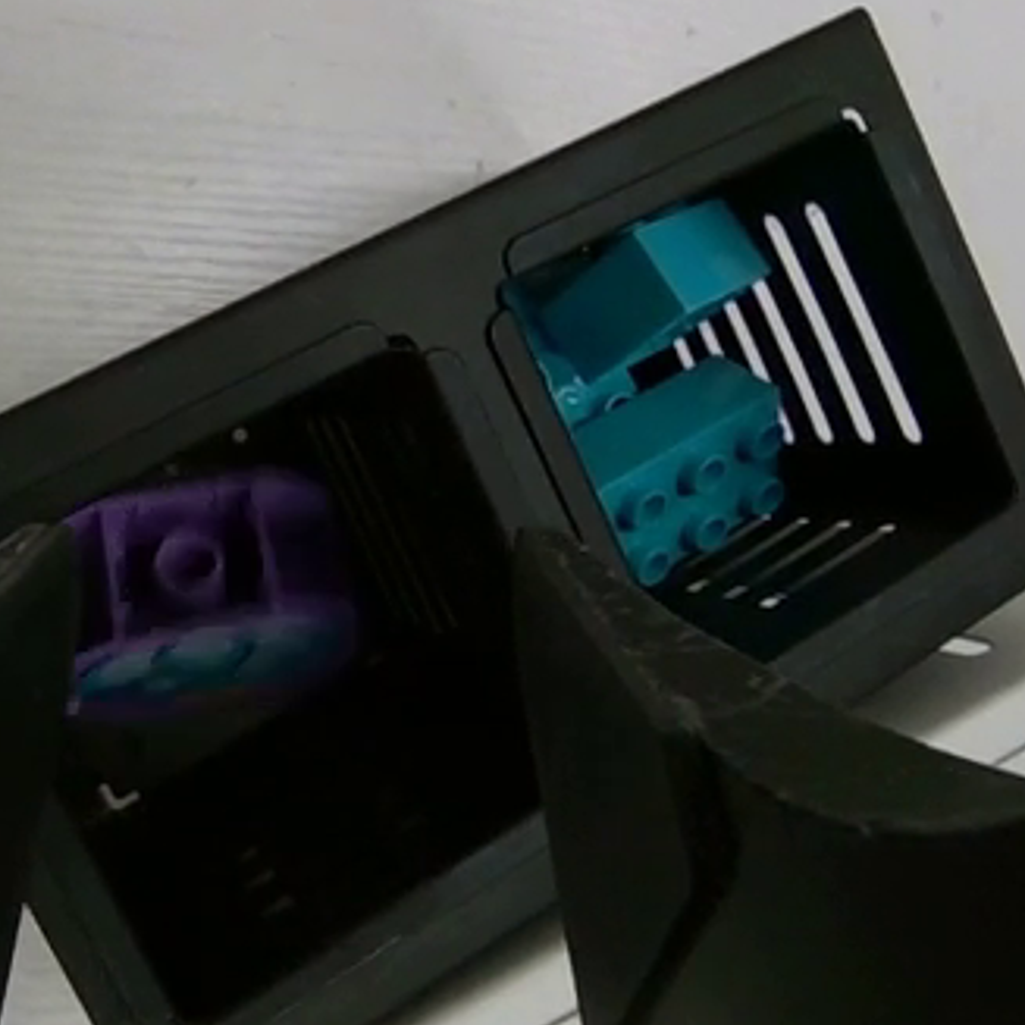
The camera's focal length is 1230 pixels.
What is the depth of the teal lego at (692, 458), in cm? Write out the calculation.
True size ≈ 3.5 cm
Edge pixels: (656, 385), (730, 534)
Size in the image = √((730 − 656)² + (534 − 385)²) = 166 px
Depth = focal length × true size ÷ size in the image = 1230 × 3.5 ÷ 166 = 25.9 cm
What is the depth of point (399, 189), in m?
0.324
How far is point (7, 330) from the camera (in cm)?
29.6
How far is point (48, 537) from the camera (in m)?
0.143
